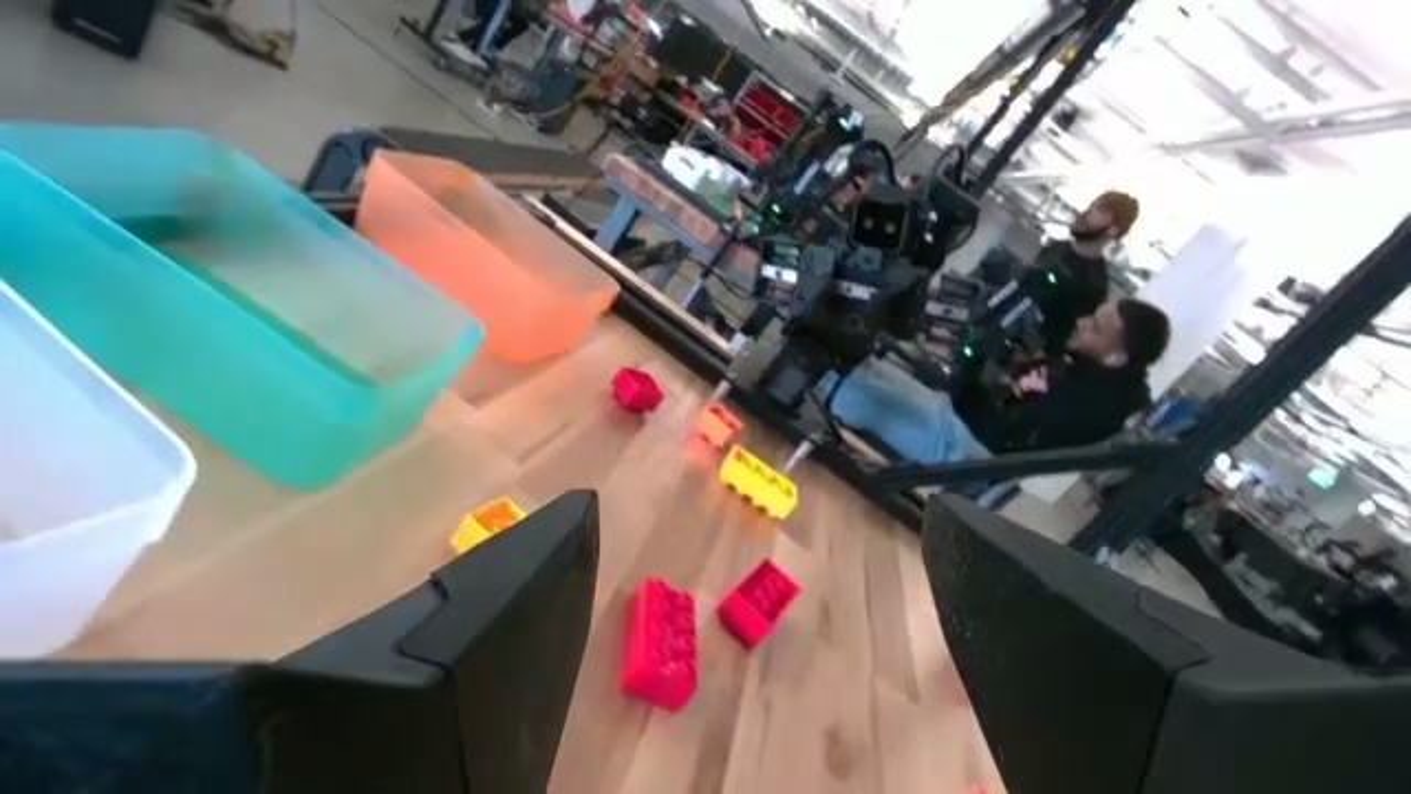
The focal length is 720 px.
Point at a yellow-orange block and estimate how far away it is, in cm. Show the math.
Pixel: (746, 475)
Edge pixels: (725, 461), (795, 507)
Span in the image = √((795 - 725)² + (507 - 461)²) = 84 px
True span ≈ 6.9 cm
Distance from the camera = focal length · true span / span in the image = 720 · 6.9 / 84 = 59.1 cm
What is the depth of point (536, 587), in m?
0.075
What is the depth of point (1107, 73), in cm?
412.7
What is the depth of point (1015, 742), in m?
0.082
